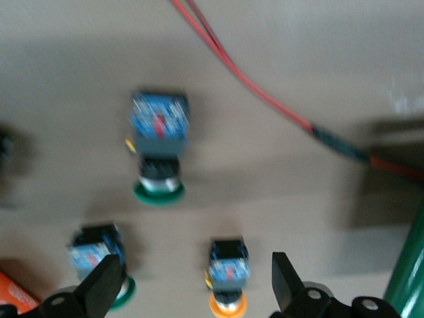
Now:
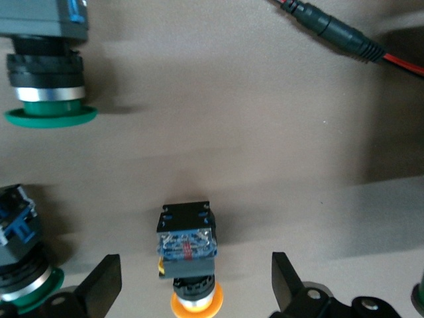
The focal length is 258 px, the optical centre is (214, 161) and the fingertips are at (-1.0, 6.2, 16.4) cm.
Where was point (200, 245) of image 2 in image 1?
[238, 269]
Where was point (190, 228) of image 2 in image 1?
[232, 257]
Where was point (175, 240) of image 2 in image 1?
[222, 265]
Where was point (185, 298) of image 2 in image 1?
[221, 301]
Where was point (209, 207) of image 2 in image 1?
[244, 243]
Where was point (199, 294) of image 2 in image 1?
[230, 299]
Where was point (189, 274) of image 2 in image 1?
[228, 288]
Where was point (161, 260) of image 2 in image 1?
[208, 276]
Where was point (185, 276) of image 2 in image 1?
[225, 289]
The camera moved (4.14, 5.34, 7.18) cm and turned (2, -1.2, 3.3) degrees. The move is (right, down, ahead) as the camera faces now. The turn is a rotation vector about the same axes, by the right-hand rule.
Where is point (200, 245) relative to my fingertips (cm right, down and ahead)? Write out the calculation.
Same point in image 1: (238, 269)
Lens distortion: small
Corrected for the turn = (238, 269) rotated by (-2, 1.2, -3.3) degrees = (250, 278)
Shift in x = 250 - 200 = 50 px
Pixels from centre = 250 - 214 = 36 px
Depth = (focal length * move right - pixels from centre * move ahead) / shift = (258 * 4.14 - 36 * 7.18) / 50 = (1068.12 - 258.48) / 50 = 809.64 / 50 = 16.2 cm
Right of the camera = (x - centre x) * depth / focal length = (200 - 214) * 16.2 / 258 = -0.9 cm
Down from the camera = (y - centre y) * depth / focal length = (245 - 161) * 16.2 / 258 = 5.3 cm
Offset = (right, down, depth) - fingertips = (-0.9, 5.3, 16.2) - (-1.0, 6.2, 16.4) = (0.1, -0.9, -0.2) cm
Would closing now pinch that exact spot? yes
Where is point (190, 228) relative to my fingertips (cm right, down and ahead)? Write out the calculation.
Same point in image 1: (232, 257)
Lens distortion: small
Corrected for the turn = (232, 257) rotated by (-2, 1.2, -3.3) degrees = (244, 266)
Shift in x = 244 - 190 = 54 px
Pixels from centre = 244 - 214 = 30 px
Depth = (focal length * move right - pixels from centre * move ahead) / shift = (258 * 4.14 - 30 * 7.18) / 54 = (1068.12 - 215.4) / 54 = 852.72 / 54 = 15.8 cm
Right of the camera = (x - centre x) * depth / focal length = (190 - 214) * 15.8 / 258 = -1.5 cm
Down from the camera = (y - centre y) * depth / focal length = (228 - 161) * 15.8 / 258 = 4.1 cm
Offset = (right, down, depth) - fingertips = (-1.5, 4.1, 15.8) - (-1.0, 6.2, 16.4) = (-0.5, -2.1, -0.6) cm
Would closing now pinch that exact spot? no
